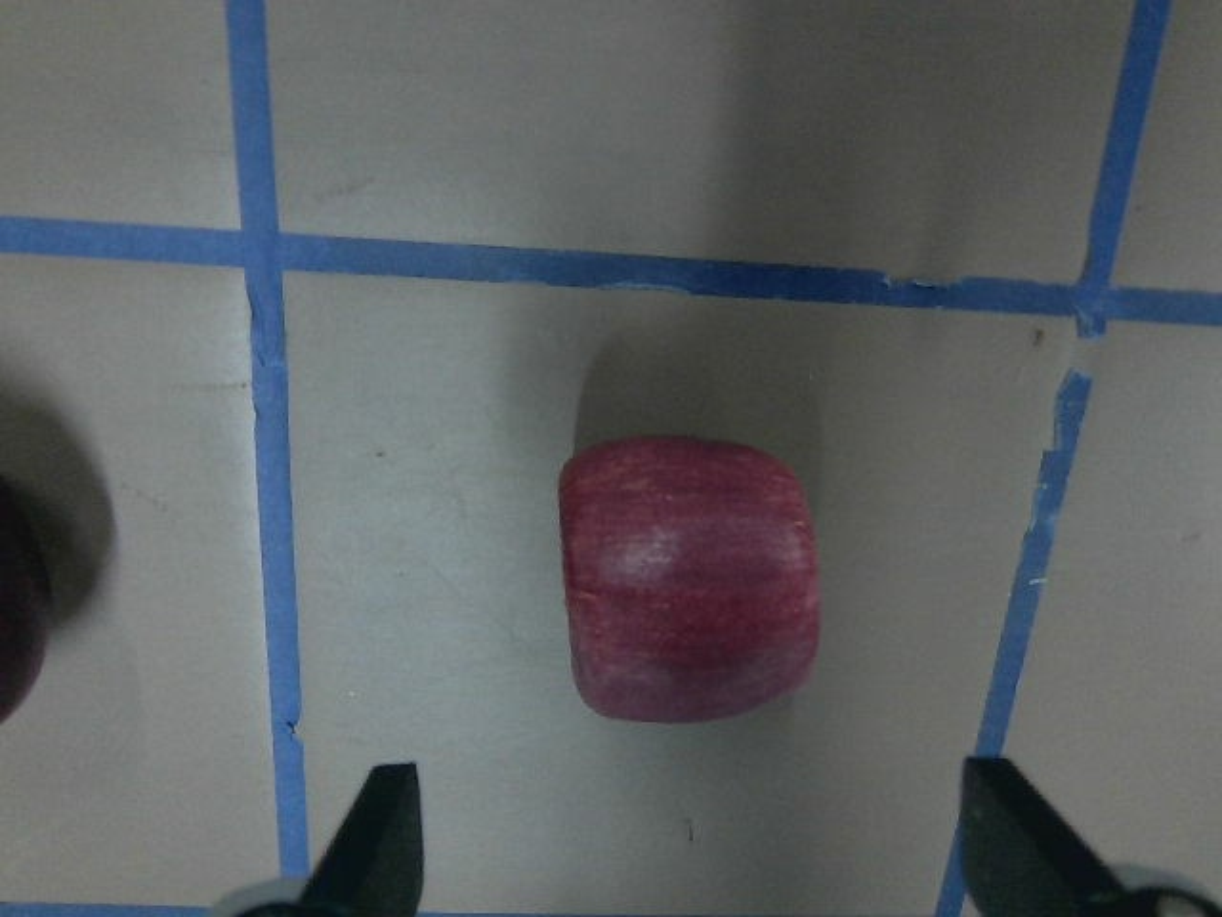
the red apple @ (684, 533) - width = 2.4 inches
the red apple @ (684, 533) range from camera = 8.3 inches
